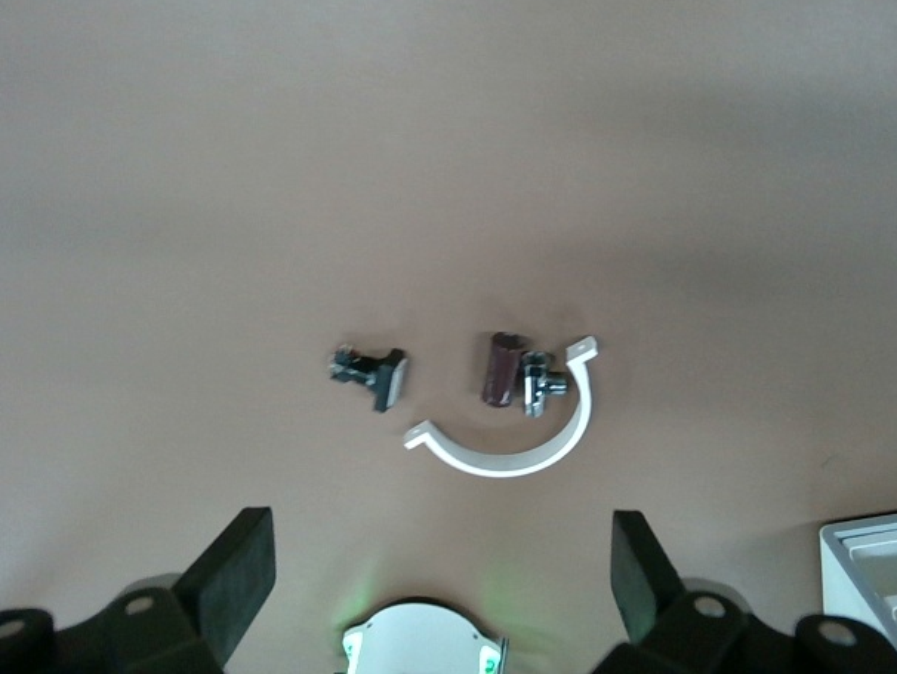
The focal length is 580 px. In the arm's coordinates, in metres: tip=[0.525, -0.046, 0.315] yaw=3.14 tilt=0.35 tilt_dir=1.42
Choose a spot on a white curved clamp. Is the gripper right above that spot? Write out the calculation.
White curved clamp: at (535, 459)
Going straight down, the gripper lands at: (485, 231)
Offset right in the image ~ 0.045 m
Offset up in the image ~ -0.220 m
Image right, in the arm's axes = (cos(yaw), sin(yaw)) = (cos(3.14), sin(3.14)) = (-1.000, 0.002)
Image up, in the arm's axes = (-sin(yaw), cos(yaw)) = (-0.002, -1.000)
Move = offset right * image right + offset up * image up = 0.045 * (-1.000, 0.002) + (-0.220) * (-0.002, -1.000) = (-0.045, 0.220) m
Goal = tip + move = (0.525, -0.046) + (-0.045, 0.220) = (0.480, 0.174) m
Length of the move = sqrt((-0.045)**2 + 0.220**2) = 0.225 m
Lined up (within 0.02 m)? 0.225 >= 0.02, so no
